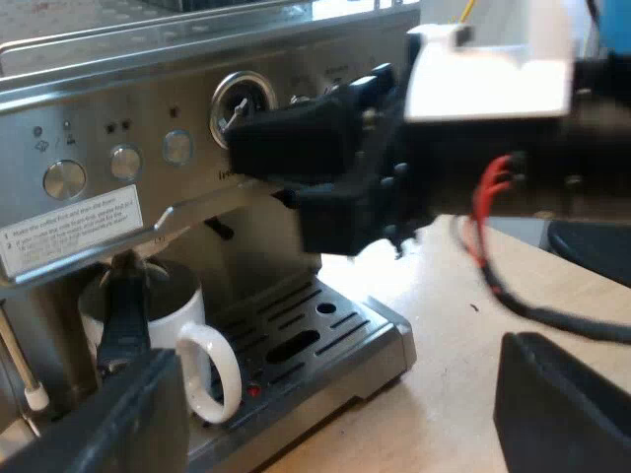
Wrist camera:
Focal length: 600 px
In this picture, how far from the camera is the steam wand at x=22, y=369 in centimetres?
~39.6 cm.
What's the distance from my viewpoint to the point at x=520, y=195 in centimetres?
~20.5 cm.
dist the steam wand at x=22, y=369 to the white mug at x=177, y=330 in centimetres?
~10.5 cm.
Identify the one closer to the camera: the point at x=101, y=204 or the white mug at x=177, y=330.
The point at x=101, y=204.
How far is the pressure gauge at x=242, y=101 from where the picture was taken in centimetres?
~33.1 cm.
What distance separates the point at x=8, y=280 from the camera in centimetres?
~27.4 cm.
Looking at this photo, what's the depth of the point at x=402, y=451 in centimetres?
~48.6 cm.
